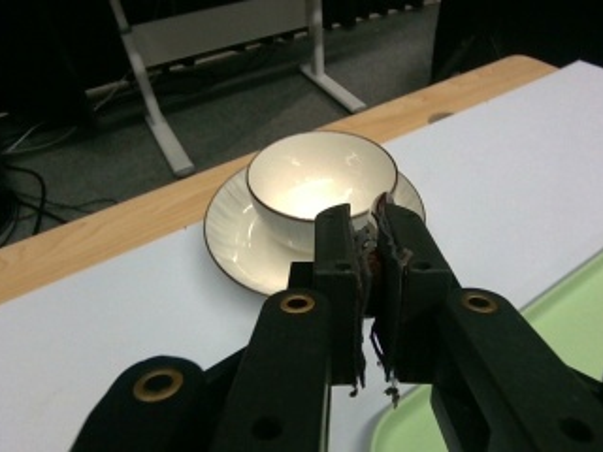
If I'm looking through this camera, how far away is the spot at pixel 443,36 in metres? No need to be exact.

Depth: 1.5 m.

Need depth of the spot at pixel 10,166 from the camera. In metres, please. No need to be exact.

About 1.5 m from the camera.

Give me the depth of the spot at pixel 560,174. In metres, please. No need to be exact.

The camera is 0.4 m from the spot at pixel 560,174.

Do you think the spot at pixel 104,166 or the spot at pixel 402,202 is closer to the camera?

The spot at pixel 402,202, by the look of it.

